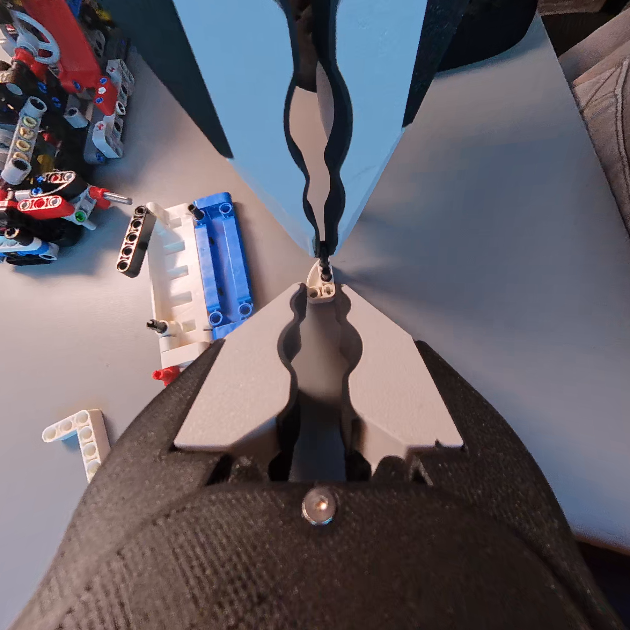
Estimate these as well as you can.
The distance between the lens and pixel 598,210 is 15.7 cm.
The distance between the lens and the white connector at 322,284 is 14.9 cm.
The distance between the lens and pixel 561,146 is 16.9 cm.
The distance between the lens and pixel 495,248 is 15.6 cm.
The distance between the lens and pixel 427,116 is 18.3 cm.
